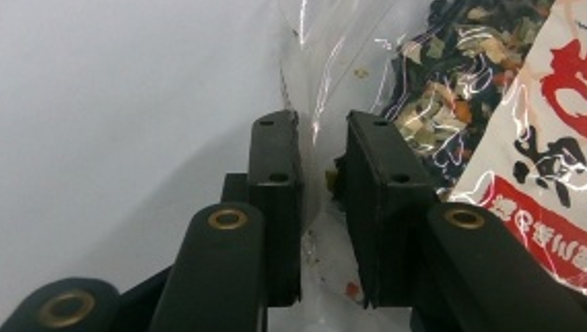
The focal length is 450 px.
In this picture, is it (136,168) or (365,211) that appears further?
(136,168)

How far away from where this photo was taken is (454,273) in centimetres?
6.4

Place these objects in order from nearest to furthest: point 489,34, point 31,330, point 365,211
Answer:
point 31,330, point 365,211, point 489,34

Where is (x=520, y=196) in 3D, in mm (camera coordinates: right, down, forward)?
(48, 7, 95)

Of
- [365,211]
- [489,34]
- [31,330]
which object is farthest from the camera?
[489,34]

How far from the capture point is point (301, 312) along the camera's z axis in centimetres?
10.4

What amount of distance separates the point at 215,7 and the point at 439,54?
0.211ft

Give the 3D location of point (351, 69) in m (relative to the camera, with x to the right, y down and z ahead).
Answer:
(0.014, -0.024, 0.110)

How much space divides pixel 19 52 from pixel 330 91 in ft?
0.27

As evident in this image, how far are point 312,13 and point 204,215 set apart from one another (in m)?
0.07

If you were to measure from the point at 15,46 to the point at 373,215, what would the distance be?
4.09 inches

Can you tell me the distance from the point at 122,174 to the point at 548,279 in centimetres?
9.3

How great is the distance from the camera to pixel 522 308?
0.06 meters

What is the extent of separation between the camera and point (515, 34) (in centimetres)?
10.7

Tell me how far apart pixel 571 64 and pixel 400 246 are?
0.07 metres

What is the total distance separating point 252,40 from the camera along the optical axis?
12.7 centimetres

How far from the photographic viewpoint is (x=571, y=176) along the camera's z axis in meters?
0.10

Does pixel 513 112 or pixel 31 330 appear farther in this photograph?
pixel 513 112

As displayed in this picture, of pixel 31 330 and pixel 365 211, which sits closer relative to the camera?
pixel 31 330

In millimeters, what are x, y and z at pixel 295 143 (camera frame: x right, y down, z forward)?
(0, -5, 93)

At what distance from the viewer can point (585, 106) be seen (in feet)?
0.34

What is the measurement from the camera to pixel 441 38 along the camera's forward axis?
4.19 inches

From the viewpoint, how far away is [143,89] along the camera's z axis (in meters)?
0.12
